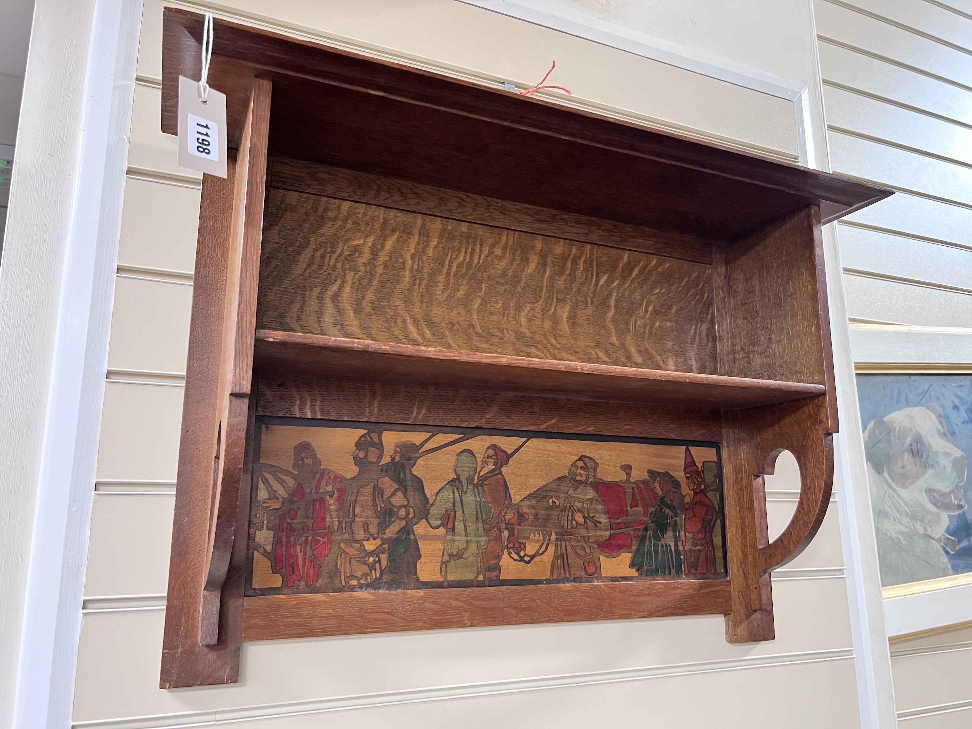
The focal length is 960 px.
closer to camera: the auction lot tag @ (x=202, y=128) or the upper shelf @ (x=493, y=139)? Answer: auction lot tag
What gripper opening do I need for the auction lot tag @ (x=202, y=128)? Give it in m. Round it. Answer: 0.04
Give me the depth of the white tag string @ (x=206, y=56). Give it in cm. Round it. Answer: 82
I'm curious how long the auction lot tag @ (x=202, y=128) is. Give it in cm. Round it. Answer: 8
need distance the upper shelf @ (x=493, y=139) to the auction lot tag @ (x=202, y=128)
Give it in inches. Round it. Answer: 11
